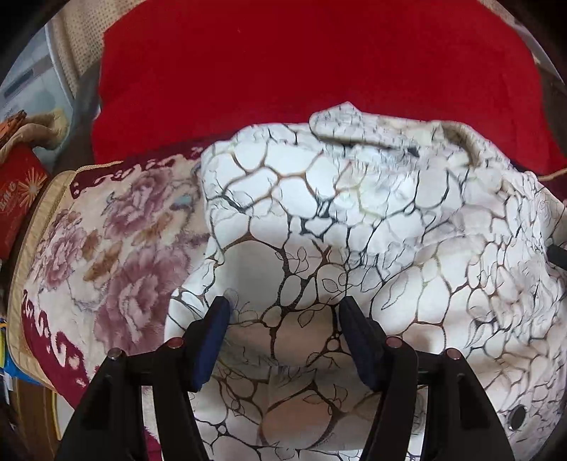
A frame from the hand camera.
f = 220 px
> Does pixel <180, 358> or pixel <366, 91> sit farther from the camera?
Pixel <366, 91>
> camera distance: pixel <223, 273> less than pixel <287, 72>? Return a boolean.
True
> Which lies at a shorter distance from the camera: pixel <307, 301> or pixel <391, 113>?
Pixel <307, 301>
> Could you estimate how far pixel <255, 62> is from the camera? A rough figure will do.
297mm
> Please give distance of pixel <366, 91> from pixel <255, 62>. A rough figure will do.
209mm
